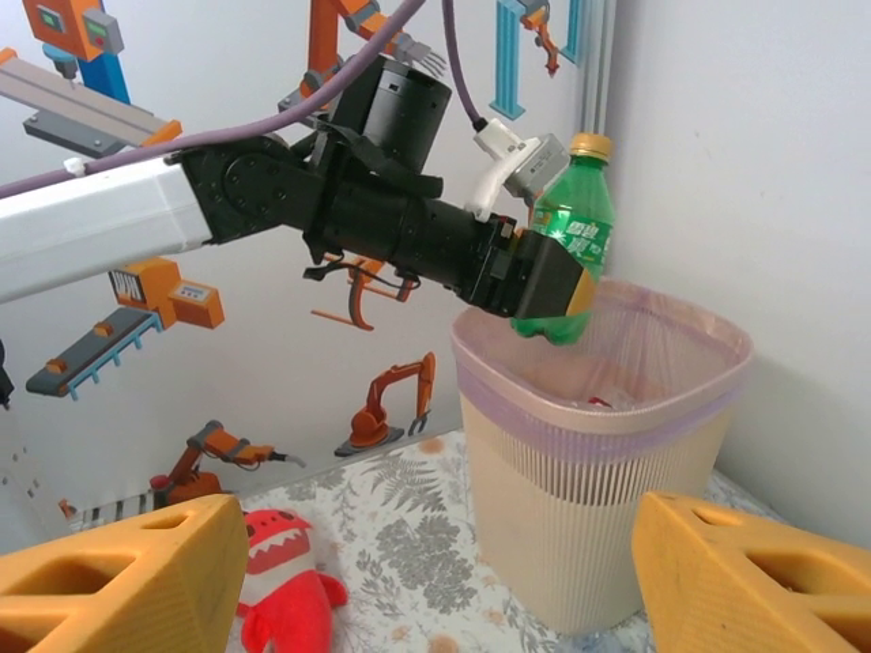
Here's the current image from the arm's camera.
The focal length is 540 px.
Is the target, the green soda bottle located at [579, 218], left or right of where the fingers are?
Right.
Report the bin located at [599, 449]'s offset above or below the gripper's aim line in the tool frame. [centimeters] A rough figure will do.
Down by 20 centimeters.
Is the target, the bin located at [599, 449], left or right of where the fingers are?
Right.
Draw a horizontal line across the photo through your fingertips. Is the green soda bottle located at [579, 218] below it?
No.
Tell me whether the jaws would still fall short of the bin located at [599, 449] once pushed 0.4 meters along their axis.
No.
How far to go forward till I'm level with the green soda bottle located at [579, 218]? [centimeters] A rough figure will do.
32 centimeters.
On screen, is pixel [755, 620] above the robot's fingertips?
No.
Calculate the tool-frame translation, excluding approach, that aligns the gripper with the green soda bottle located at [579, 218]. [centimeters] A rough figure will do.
Right by 10 centimeters / down by 3 centimeters.
